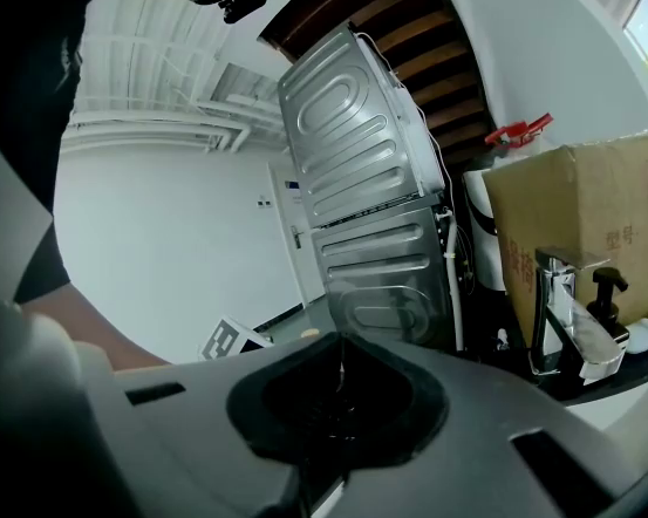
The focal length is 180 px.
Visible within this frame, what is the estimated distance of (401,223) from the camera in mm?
499

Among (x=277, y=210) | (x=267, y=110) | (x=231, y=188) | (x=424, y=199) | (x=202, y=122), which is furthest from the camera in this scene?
(x=277, y=210)

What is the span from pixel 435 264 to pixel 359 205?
31.1 centimetres

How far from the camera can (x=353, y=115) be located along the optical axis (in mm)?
491

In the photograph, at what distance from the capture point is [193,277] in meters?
1.60

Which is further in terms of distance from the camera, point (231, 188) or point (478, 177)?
point (231, 188)

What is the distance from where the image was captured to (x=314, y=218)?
728 mm

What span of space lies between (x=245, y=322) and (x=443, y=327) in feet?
6.42

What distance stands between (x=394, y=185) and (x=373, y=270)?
11.58 inches

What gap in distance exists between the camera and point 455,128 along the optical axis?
1.21 m

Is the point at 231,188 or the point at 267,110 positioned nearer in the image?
the point at 267,110

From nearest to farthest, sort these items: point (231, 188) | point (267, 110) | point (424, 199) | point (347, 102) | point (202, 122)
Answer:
1. point (424, 199)
2. point (347, 102)
3. point (202, 122)
4. point (267, 110)
5. point (231, 188)

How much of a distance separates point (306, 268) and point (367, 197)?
206.1 cm

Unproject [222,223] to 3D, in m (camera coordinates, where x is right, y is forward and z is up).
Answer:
(-1.140, 1.832, 0.379)

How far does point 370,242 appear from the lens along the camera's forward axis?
1.924ft

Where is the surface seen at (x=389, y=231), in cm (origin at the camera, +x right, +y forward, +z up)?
(20.7, 53.1, 8.6)

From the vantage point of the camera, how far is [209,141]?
63.07 inches

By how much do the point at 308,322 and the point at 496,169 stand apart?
2.05 meters

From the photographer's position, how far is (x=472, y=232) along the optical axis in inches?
37.73

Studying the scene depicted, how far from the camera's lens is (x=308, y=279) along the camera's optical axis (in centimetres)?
254.9

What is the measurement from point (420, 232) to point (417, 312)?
267 millimetres

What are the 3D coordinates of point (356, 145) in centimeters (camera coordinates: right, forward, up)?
(10.5, 51.9, 38.0)
